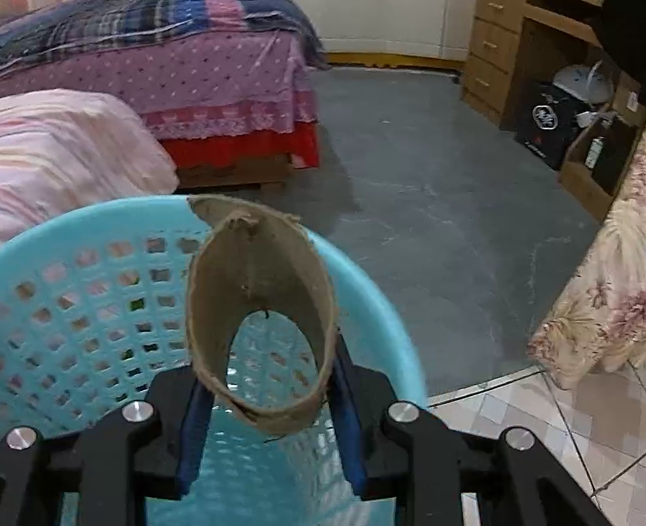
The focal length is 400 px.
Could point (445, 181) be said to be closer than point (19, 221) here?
No

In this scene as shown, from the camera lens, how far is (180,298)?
263 millimetres

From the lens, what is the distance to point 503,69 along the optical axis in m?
1.530

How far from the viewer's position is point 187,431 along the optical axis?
7.5 cm

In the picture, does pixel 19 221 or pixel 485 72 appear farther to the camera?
pixel 485 72

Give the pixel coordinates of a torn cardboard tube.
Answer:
[261,321]

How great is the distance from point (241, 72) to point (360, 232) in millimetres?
497

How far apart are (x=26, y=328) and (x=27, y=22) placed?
61.14 inches

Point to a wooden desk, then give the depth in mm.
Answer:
(524, 31), 1337 mm

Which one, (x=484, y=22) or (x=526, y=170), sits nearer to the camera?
(x=526, y=170)

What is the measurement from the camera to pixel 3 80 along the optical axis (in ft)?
2.107

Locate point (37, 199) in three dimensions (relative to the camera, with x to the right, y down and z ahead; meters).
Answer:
(-0.238, -0.050, 0.267)

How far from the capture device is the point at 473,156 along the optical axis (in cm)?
142.2

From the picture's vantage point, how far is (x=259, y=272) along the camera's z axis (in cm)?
11.4

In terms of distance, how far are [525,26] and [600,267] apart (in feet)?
4.475

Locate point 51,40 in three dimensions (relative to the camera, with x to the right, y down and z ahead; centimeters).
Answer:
(-65.2, -54.2, 68.4)

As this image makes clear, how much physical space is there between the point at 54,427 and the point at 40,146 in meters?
0.262

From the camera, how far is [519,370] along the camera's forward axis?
0.742 metres

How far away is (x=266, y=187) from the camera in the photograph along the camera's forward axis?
1134mm
